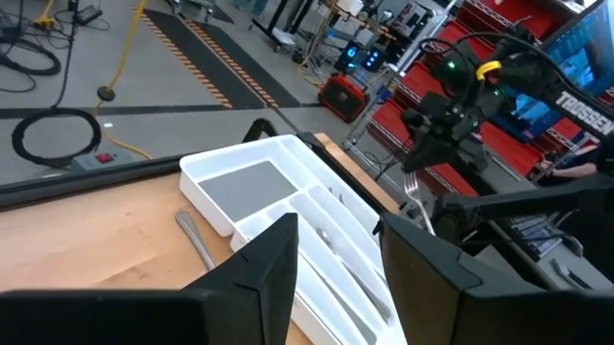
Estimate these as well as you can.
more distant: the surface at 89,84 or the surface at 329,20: The surface at 329,20
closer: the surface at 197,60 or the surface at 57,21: The surface at 57,21
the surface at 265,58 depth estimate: 3.65 m
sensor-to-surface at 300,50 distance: 4.33 m
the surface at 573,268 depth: 0.99 m
